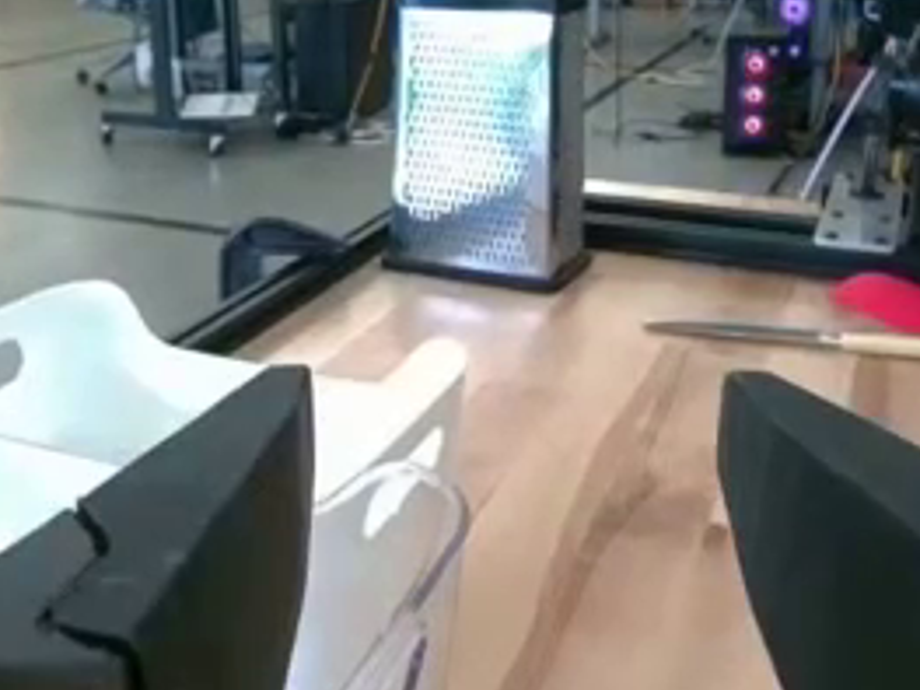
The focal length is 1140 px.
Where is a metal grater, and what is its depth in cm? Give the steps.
Position in the image: (487, 141)
Endpoints: (392, 86), (581, 88)
Size in pixels = √((581 − 392)² + (88 − 86)²) = 189 px
Actual size ≈ 11.4 cm
Depth = focal length × actual size ÷ size in pixels = 1140 × 11.4 ÷ 189 = 68.8 cm
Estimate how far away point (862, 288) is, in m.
0.52
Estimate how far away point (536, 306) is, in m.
0.54
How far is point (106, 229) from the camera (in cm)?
293.4
